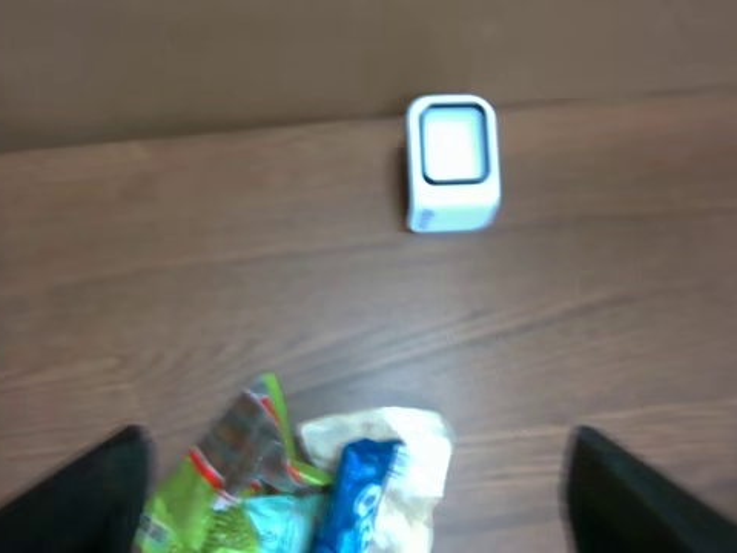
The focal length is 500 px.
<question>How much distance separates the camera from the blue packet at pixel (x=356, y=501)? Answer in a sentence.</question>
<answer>The distance between the lens and the blue packet at pixel (x=356, y=501) is 35.9cm.</answer>
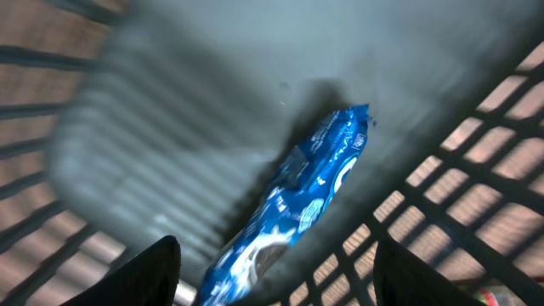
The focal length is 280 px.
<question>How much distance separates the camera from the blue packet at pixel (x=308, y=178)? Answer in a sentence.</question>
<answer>The distance between the lens and the blue packet is 17.8cm.</answer>
